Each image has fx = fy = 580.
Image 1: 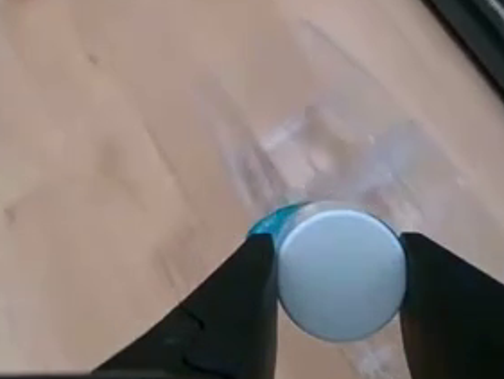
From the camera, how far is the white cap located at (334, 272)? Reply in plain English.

The white cap located at (334, 272) has a depth from the camera of 9.7 cm.

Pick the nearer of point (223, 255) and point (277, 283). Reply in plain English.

Depth-wise, of point (223, 255) and point (277, 283), the nearer is point (277, 283).

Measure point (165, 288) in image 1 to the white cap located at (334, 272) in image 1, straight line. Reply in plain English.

A straight line from point (165, 288) in image 1 to the white cap located at (334, 272) in image 1 would be 21.0 cm long.

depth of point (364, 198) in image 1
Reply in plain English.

From where the picture was taken, point (364, 198) in image 1 is about 28.1 cm away.

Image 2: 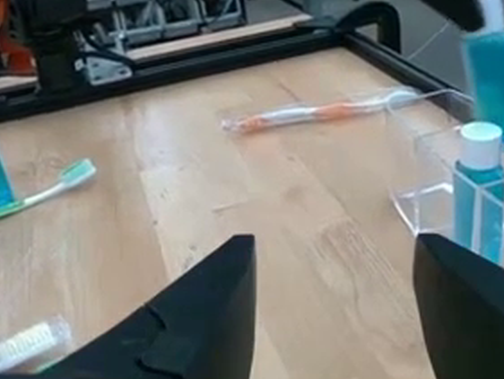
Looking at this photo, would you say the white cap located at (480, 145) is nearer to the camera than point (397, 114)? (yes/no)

yes

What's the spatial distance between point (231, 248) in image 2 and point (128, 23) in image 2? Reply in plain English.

Taking depth into account, point (231, 248) in image 2 and point (128, 23) in image 2 are 227.0 cm apart.

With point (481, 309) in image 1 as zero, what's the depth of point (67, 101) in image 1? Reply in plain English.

The distance from the camera to point (67, 101) in image 1 minus the distance to point (481, 309) in image 1 comes out to 25.6 cm.

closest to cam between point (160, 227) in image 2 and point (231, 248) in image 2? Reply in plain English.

In the comparison between point (160, 227) in image 2 and point (231, 248) in image 2, the closer to the camera is point (231, 248) in image 2.

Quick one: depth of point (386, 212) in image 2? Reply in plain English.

Point (386, 212) in image 2 lies at roughly 43.2 cm from the camera.

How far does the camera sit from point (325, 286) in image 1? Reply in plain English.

The distance from the camera to point (325, 286) in image 1 is 9.7 cm.

